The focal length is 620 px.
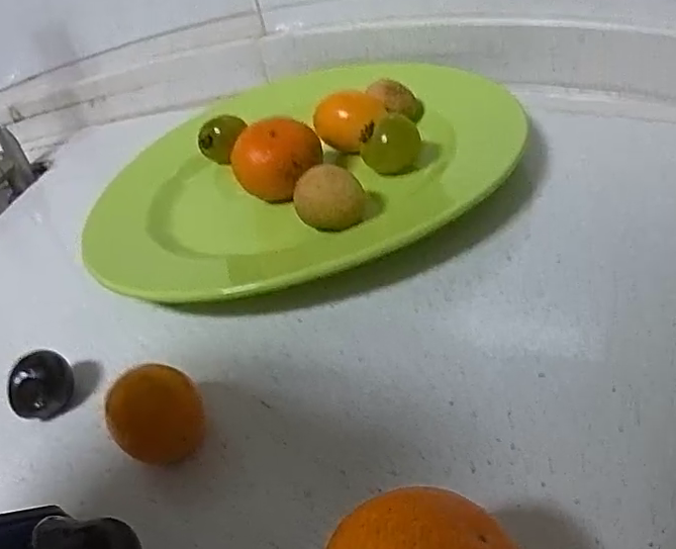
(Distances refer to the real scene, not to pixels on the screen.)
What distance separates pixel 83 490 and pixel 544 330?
0.165 m

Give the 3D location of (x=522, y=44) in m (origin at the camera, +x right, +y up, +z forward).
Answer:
(0.101, 0.141, 0.341)

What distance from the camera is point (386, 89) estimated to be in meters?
0.316

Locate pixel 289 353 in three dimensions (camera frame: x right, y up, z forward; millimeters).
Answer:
(-17, -27, 217)

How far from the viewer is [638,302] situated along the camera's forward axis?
19.7cm

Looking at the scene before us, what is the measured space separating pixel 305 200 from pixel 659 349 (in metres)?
0.146

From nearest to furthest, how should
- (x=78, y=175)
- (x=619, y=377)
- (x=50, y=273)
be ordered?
(x=619, y=377) < (x=50, y=273) < (x=78, y=175)

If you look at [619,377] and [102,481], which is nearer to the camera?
[619,377]

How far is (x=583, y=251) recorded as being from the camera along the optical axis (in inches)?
8.82

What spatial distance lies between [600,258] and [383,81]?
158 mm

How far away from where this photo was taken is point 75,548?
0.398 ft

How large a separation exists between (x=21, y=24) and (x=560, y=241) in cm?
52.9

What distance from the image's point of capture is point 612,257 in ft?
0.717

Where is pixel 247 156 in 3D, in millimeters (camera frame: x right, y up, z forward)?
(-42, 55, 282)

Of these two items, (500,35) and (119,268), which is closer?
(119,268)

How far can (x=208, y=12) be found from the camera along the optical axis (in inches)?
17.10

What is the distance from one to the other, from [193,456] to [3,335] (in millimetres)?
166

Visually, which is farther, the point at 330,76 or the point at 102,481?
the point at 330,76

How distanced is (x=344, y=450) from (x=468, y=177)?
0.127m

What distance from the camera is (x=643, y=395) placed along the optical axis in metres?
0.166

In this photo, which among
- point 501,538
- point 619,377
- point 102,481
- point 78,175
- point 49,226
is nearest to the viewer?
point 501,538

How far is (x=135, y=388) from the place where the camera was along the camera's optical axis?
7.17 inches

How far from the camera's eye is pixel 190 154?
0.356 metres
